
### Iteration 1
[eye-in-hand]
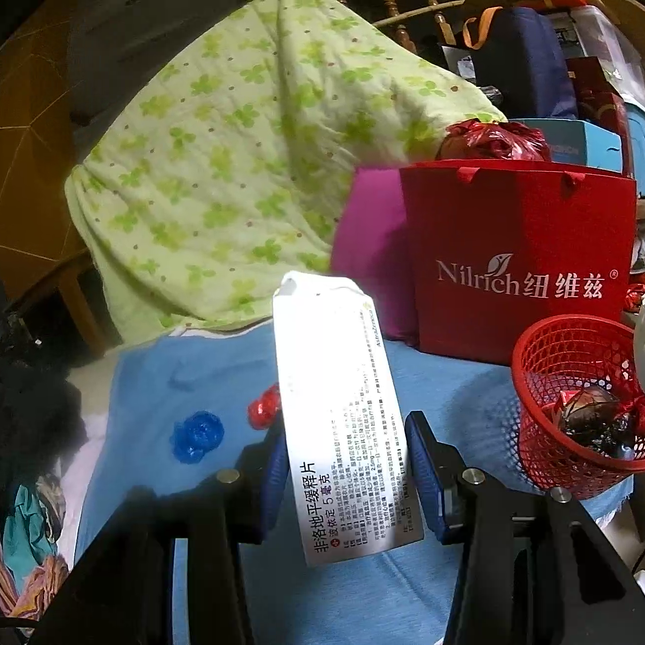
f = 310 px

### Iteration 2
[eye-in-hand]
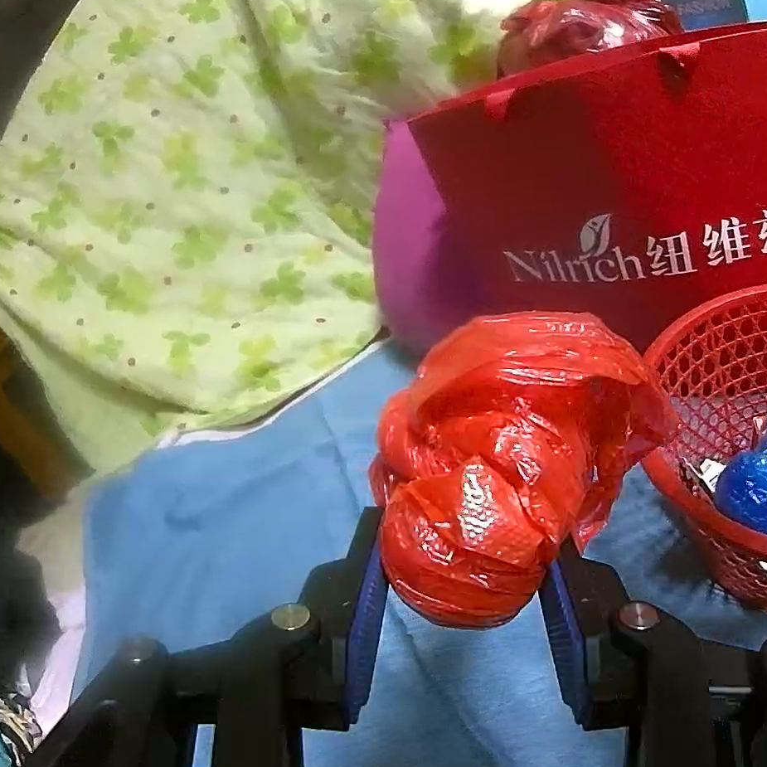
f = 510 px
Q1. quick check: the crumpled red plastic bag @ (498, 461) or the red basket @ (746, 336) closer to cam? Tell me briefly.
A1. The crumpled red plastic bag, I think.

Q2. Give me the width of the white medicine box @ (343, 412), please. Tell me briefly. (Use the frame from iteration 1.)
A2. Somewhere near 41 millimeters.

